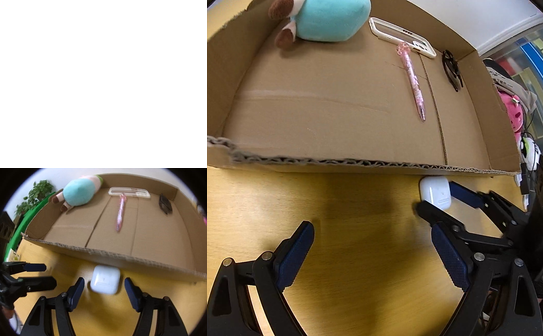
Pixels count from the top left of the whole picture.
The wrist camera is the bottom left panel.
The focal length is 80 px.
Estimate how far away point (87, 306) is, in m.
0.105
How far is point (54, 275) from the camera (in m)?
0.137
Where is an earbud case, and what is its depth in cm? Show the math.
Pixel: (105, 281)
Endpoints: (91, 277), (119, 281)
Apparent size = sqrt((119 - 91)^2 + (281 - 277)^2) = 28 px
True size: about 3.9 cm
Depth = focal length * true size / apparent size = 80 * 3.9 / 28 = 11.1 cm
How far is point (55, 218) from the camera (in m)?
0.207
